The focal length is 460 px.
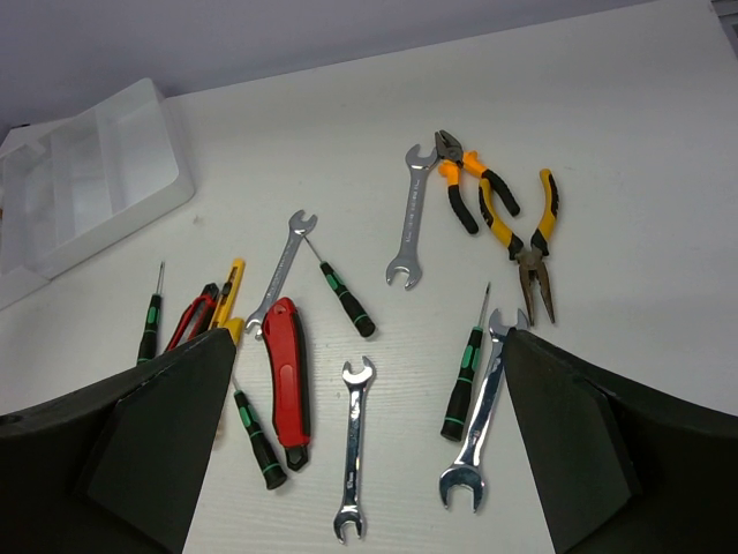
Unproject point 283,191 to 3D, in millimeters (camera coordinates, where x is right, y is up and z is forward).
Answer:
(-99, 102, 551)

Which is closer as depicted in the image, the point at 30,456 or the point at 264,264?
the point at 30,456

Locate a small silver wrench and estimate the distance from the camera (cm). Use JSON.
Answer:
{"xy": [354, 450], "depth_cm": 37.8}

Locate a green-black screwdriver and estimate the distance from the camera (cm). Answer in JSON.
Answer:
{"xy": [466, 375], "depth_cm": 37.3}

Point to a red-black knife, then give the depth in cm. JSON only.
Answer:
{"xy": [190, 322], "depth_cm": 48.1}

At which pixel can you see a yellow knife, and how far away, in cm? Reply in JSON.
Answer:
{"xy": [228, 296], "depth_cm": 49.2}

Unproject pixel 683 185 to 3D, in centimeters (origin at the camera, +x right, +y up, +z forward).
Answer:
(29.1, 8.2, 41.1)

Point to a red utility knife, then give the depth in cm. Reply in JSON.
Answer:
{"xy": [285, 388], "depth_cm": 40.6}

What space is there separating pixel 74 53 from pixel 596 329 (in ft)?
2.63

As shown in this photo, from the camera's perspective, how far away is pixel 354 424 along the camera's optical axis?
1.276 feet

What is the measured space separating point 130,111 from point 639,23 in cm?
72.1

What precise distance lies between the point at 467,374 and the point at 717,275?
219 mm

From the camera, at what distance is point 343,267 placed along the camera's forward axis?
472 millimetres

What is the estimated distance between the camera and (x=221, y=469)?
40.5 centimetres

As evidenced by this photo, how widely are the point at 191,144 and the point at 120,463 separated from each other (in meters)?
0.64

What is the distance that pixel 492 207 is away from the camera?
1.501ft

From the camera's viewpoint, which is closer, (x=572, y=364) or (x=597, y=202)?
(x=572, y=364)

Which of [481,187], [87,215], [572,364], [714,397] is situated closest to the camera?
[572,364]

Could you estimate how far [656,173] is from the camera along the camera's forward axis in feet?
1.39

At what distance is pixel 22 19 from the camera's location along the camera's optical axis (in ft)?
2.10

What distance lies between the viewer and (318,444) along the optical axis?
1.282 ft

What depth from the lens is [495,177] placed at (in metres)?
0.46
